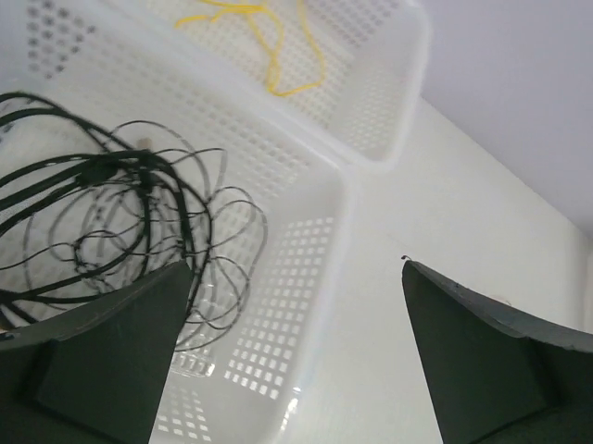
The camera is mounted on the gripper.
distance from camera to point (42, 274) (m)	0.294
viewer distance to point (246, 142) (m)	0.342
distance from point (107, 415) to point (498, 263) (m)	0.632
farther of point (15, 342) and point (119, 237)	point (119, 237)
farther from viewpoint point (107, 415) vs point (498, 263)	point (498, 263)
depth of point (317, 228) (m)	0.344
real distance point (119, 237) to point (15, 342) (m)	0.279
